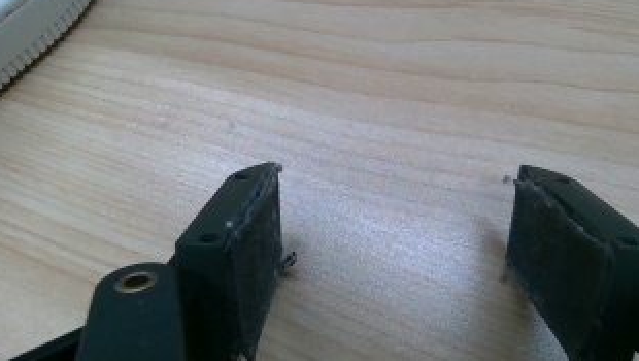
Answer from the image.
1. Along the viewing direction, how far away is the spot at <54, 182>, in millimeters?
Approx. 123 mm
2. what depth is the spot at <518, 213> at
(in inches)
Approx. 3.4 in
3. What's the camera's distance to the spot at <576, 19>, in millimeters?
Approx. 141 mm
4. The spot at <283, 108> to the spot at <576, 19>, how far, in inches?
Approx. 4.0 in
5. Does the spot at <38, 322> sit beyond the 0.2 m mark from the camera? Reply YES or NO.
NO
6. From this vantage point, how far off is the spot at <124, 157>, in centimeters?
Approx. 12.6 cm
